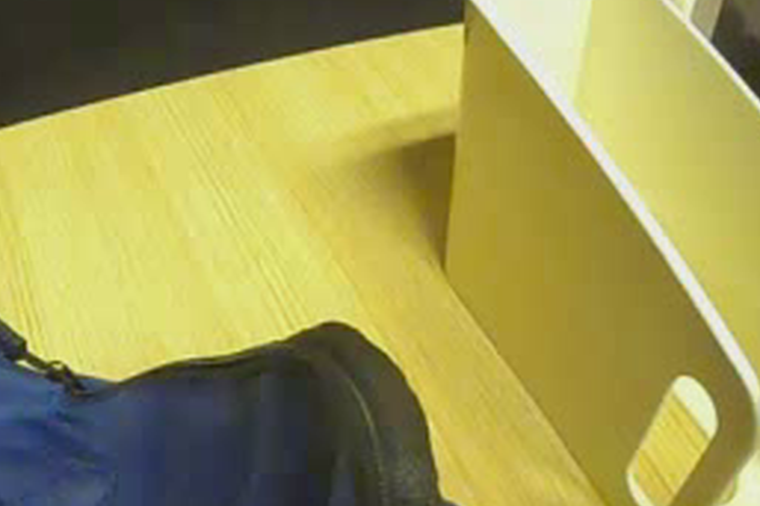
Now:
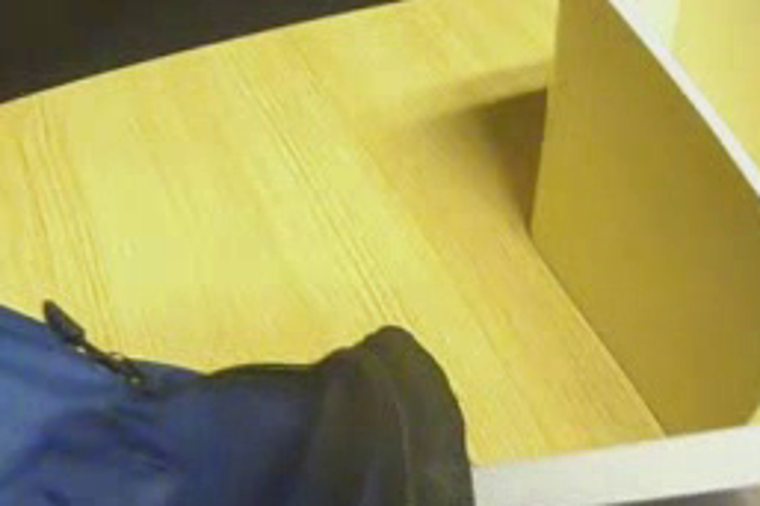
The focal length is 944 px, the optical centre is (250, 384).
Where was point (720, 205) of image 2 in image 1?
[608, 233]
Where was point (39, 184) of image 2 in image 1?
out of view
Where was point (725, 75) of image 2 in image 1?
[627, 113]
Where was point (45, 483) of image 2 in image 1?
out of view
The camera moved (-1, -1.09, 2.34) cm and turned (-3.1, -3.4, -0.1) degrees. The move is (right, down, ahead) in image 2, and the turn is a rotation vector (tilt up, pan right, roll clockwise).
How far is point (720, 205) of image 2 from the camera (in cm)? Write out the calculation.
In image 1: (608, 233)
Lens distortion: too large to triangulate
Estimated depth: about 29.3 cm
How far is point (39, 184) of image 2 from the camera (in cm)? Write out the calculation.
In image 1: out of view, so can't triangulate
Estimated depth: about 53.2 cm
